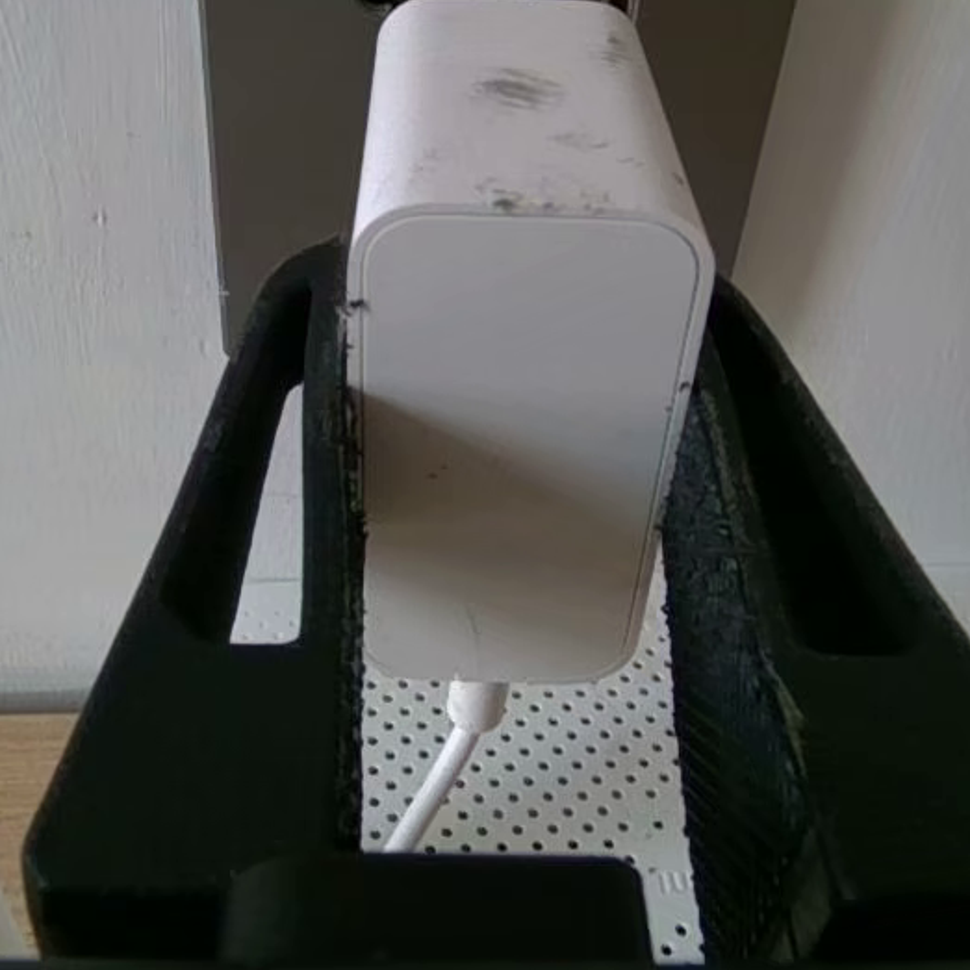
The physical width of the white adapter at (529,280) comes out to 2.7 cm.
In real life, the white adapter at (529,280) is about 6.8 cm long.
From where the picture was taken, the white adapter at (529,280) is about 9.1 cm away.
